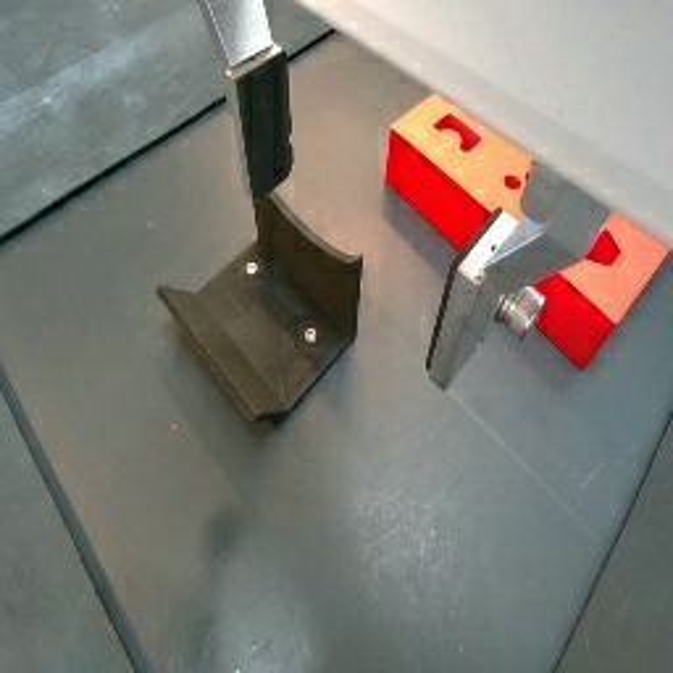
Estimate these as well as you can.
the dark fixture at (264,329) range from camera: 33.9 cm
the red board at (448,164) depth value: 36.4 cm
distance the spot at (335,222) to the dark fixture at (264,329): 11.9 cm
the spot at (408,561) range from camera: 27.0 cm
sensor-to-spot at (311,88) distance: 50.1 cm
